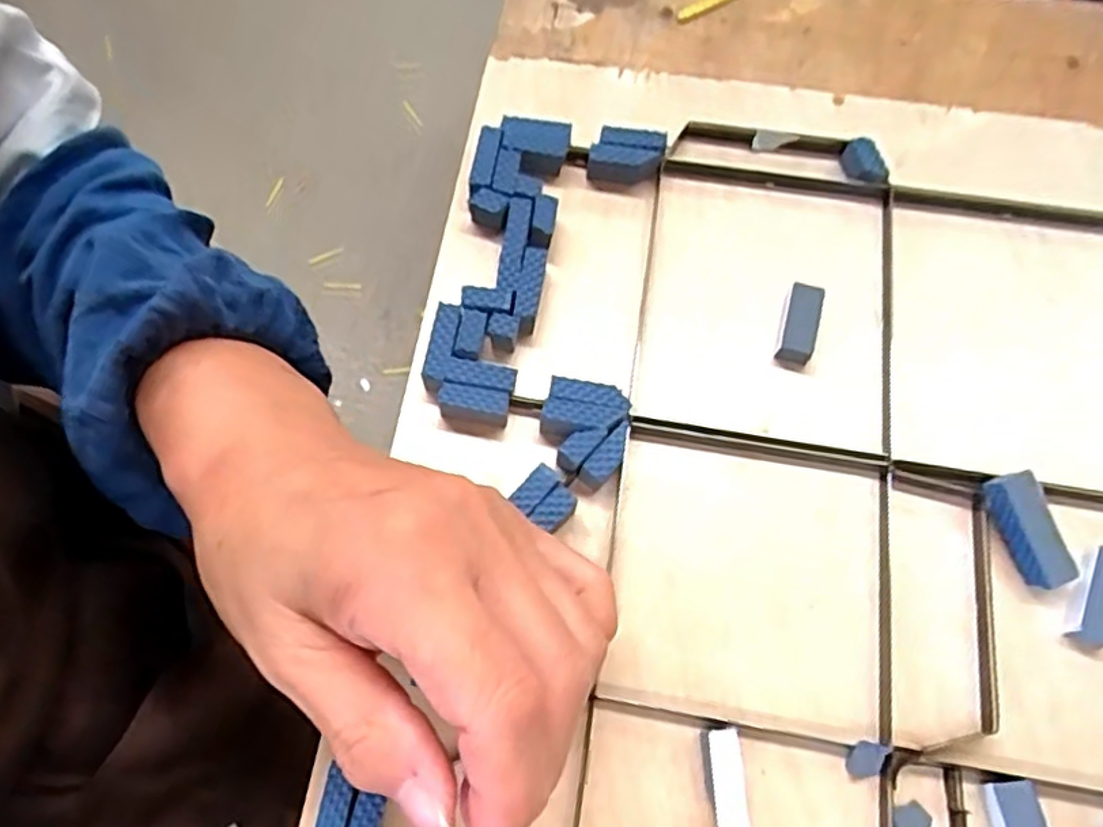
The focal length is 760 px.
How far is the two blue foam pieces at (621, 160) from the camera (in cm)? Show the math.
Opposite edges: (587, 156), (664, 156)
Actual span ≈ 3.1 cm
Span in the image = 664 − 587 = 77 px
Distance = focal length × actual span / span in the image = 760 × 3.1 / 77 = 30.6 cm
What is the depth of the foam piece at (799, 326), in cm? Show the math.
Opposite edges: (810, 284), (791, 369)
Actual span ≈ 3.1 cm
Span in the image = √((810 − 791)² + (369 − 284)²) = 87 px
Distance = focal length × actual span / span in the image = 760 × 3.1 / 87 = 27.1 cm
